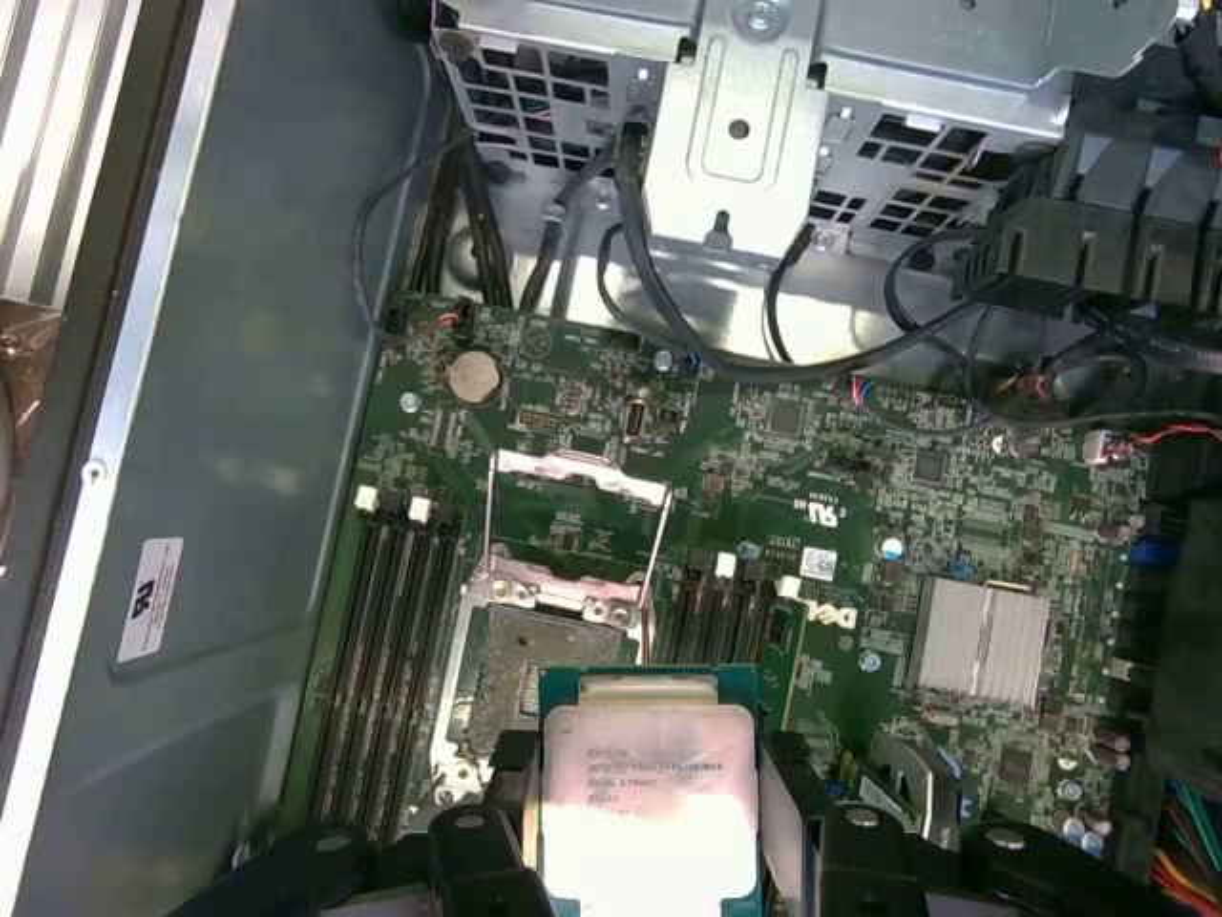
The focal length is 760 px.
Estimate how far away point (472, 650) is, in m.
0.290
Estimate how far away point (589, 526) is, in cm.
29.5
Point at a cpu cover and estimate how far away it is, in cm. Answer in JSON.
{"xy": [579, 474], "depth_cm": 29.5}
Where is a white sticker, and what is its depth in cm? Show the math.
Pixel: (151, 600)
Edge pixels: (136, 658), (165, 539)
Span in pixels = sqrt((165 - 136)^2 + (658 - 539)^2) = 122 px
Physical span ≈ 3.0 cm
Distance = focal length * physical span / span in pixels = 760 * 3.0 / 122 = 18.7 cm
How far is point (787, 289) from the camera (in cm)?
31.3
